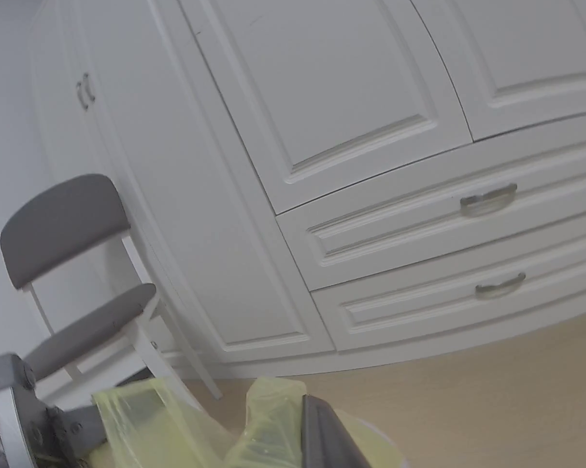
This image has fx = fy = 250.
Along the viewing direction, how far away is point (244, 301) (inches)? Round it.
roughly 24 in
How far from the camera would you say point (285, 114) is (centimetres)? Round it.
roughly 46 cm
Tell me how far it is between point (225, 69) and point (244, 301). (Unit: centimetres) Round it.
roughly 53 cm
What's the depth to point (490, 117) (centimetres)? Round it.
roughly 35 cm
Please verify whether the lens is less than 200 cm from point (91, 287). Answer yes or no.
yes
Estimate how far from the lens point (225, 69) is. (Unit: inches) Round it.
roughly 18 in
